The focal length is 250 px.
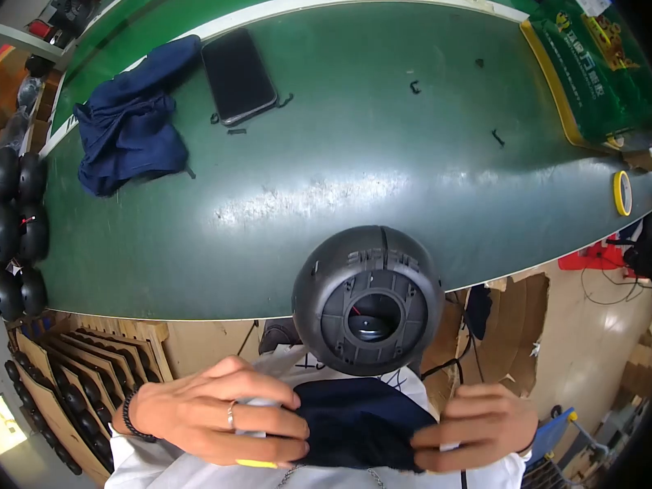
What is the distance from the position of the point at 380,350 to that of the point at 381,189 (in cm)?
15.6

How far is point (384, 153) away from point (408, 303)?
0.511 ft

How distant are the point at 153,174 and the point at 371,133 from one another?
0.915ft

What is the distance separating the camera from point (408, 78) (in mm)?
232

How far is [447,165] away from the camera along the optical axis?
24.2cm

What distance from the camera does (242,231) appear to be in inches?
10.40

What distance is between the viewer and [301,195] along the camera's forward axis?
0.256 m

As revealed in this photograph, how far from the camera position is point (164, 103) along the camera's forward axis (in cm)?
24.1

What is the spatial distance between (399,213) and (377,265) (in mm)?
103

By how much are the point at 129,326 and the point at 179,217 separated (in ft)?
4.504

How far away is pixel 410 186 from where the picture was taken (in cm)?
24.8

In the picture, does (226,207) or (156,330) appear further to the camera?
(156,330)

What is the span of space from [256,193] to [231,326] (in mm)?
1052

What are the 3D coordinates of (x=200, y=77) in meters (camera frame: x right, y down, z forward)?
(-0.158, -0.216, 0.240)

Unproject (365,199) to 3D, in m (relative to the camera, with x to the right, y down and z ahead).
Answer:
(0.041, -0.046, 0.252)

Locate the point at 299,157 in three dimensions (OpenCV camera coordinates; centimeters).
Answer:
(-2.8, -9.2, 25.2)

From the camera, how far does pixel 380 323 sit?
0.211 metres

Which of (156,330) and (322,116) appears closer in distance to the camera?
(322,116)

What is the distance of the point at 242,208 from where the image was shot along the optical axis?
0.856 ft

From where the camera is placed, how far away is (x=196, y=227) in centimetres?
26.9
